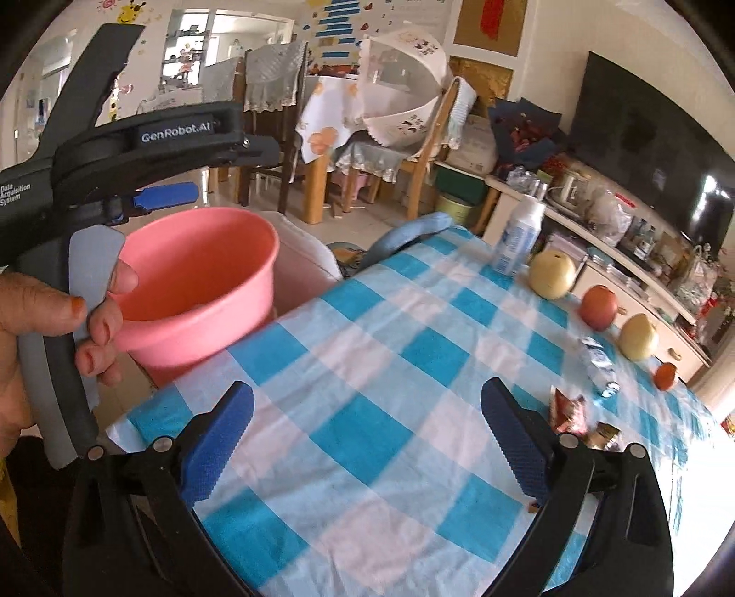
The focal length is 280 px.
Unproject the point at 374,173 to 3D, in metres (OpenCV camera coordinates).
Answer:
(0.026, -0.682, 1.365)

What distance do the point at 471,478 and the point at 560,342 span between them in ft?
0.819

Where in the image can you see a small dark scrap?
[603, 434]

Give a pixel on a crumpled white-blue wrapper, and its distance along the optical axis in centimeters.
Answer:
(597,361), 27.1 centimeters

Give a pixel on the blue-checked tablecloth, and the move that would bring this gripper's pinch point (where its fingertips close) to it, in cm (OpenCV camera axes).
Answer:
(367, 367), offset (-0.3, 1.8, 11.0)

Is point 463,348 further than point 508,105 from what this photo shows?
No

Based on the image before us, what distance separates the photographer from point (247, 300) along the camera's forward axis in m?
0.222

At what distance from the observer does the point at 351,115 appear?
41.03 inches

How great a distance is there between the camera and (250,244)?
0.309 meters

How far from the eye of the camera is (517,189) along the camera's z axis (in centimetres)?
114.7

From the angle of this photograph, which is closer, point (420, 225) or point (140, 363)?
point (140, 363)

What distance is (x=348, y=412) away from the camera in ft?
0.664

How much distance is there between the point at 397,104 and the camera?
3.870 feet

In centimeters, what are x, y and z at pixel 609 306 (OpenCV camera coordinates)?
(38.8, 0.3, 33.6)

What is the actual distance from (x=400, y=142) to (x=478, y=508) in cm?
144.8

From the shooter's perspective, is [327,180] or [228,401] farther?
[327,180]

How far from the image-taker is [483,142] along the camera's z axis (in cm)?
126.8

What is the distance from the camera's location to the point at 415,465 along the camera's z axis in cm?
17.7

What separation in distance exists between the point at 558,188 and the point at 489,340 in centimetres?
128.3

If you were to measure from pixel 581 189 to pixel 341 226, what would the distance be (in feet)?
4.257

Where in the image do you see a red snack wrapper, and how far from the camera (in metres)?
(570, 408), 0.200 metres
